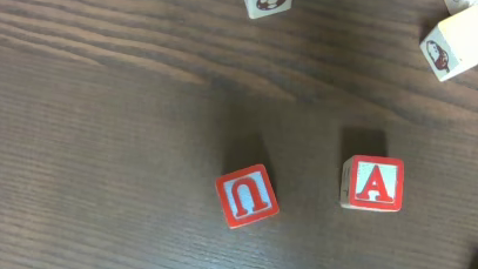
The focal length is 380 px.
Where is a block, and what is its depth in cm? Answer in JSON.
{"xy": [243, 186], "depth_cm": 21.8}
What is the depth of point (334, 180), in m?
0.25
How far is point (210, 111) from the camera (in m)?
0.26
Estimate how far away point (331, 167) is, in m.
0.25
